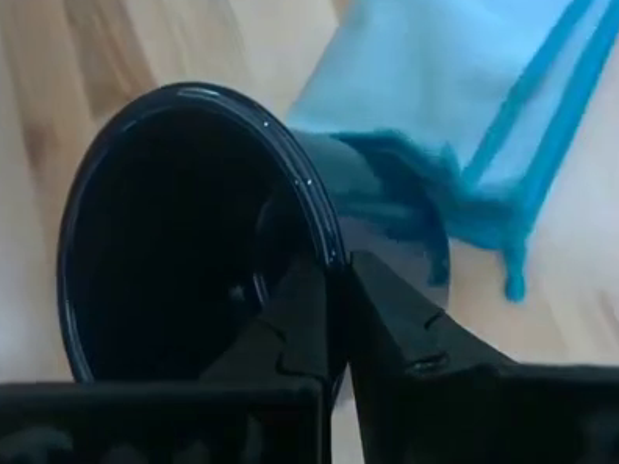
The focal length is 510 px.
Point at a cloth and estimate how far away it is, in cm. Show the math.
Position in the image: (452, 83)
Opposite edges: (356, 0), (588, 96)
Size in the image = √((588 - 356)² + (96 - 0)²) = 251 px
Actual size ≈ 9.8 cm
Depth = focal length × actual size / size in the image = 510 × 9.8 / 251 = 19.9 cm
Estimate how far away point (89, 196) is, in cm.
14.8
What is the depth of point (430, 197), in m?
0.195
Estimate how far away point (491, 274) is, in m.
0.193
